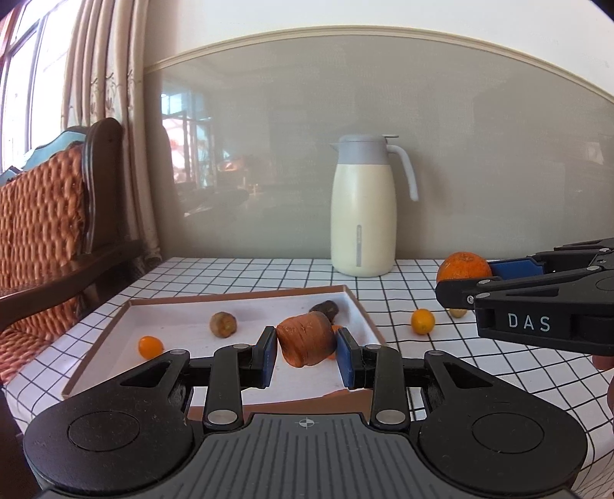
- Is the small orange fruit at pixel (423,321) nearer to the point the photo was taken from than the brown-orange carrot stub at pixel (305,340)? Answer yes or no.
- no
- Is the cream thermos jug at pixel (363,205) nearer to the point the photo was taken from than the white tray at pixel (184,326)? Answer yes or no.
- no
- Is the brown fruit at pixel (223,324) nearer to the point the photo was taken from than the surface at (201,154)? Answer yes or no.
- yes
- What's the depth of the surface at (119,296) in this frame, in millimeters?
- 495 mm
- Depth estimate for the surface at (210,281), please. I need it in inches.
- 22.2 in
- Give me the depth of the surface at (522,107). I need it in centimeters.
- 50.0 cm
